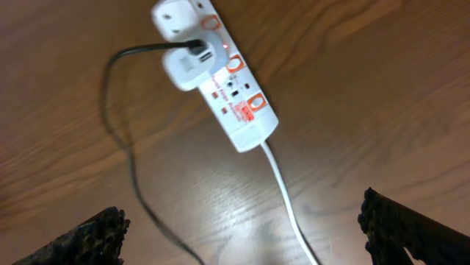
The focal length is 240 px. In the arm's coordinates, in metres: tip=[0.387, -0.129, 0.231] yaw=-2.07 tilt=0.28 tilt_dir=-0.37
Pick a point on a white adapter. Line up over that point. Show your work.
White adapter: at (211, 69)
Spot straight below the gripper: (239, 134)
Gap right in the image ~ -0.031 m
Gap up in the image ~ 0.076 m
Image right, in the arm's axes = (cos(yaw), sin(yaw)) = (cos(-2.07), sin(-2.07)) = (-0.479, -0.878)
Image up, in the arm's axes = (-sin(yaw), cos(yaw)) = (0.878, -0.479)
Move = gap right * image right + gap up * image up = -0.031 * (-0.479, -0.878) + 0.076 * (0.878, -0.479) = (0.082, -0.009) m
New position = tip + move = (0.387, -0.129) + (0.082, -0.009) = (0.469, -0.138) m
Distance to move = sqrt(0.082**2 + (-0.009)**2) = 0.082 m
Lined up before the move (within 0.02 m)? 0.082 >= 0.02, so no
